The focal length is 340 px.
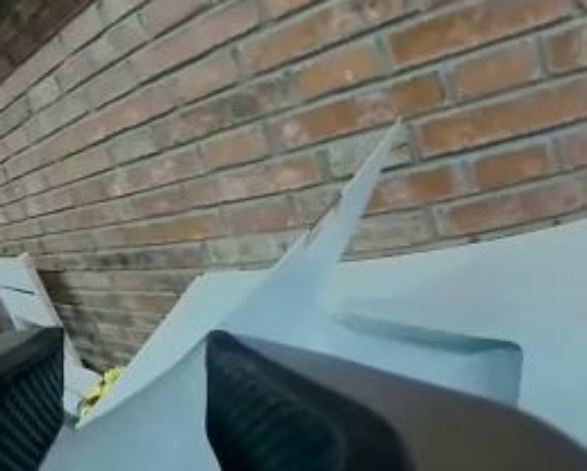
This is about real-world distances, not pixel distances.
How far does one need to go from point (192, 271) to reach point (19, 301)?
67.8 cm

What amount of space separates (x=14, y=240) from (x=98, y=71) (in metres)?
0.69

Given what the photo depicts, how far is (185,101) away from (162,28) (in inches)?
4.66

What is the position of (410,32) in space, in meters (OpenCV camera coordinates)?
(0.155, -0.227, 0.392)

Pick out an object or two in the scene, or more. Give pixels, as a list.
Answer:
- cover (321, 246)

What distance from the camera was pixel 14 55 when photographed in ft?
1.59

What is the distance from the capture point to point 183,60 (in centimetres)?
45.0

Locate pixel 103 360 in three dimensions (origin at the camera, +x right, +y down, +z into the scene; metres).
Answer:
(-0.563, 0.427, 0.973)

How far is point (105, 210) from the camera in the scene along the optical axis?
641 mm

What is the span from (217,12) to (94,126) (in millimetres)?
322

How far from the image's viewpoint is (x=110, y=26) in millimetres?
432

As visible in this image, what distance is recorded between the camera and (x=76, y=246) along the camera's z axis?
73.0 centimetres

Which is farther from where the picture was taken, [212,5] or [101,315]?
[101,315]

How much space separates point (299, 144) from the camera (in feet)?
1.61

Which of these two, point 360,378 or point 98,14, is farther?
point 98,14

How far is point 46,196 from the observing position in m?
0.67

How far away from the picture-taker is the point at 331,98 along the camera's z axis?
449 mm
